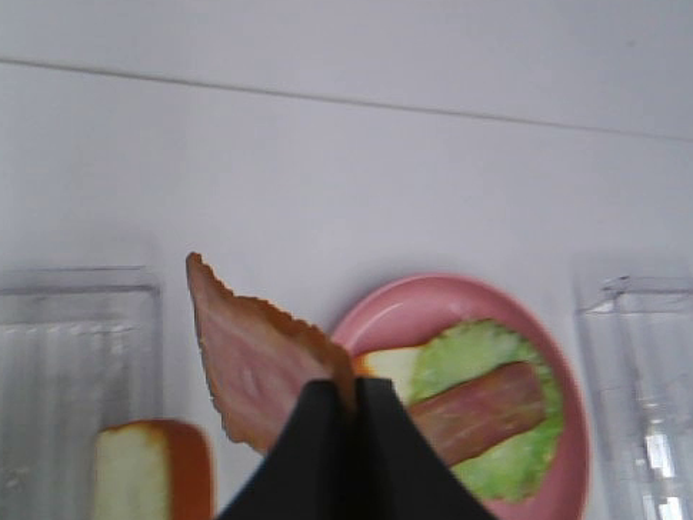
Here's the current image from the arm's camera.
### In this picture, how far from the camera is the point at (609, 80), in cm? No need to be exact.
Approx. 65 cm.

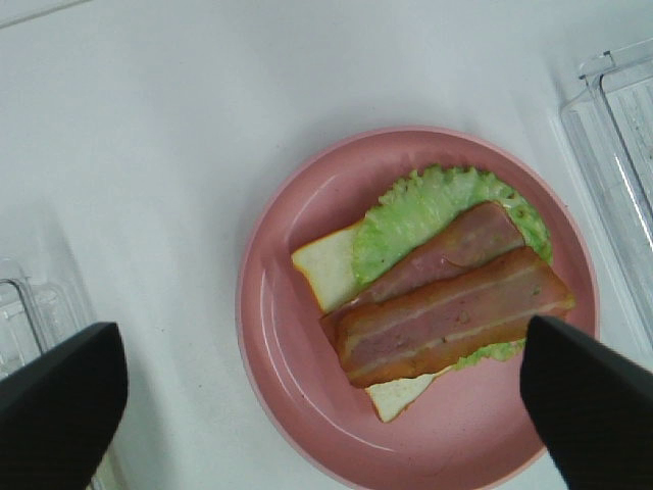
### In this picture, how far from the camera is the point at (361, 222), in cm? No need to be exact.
Approx. 29 cm.

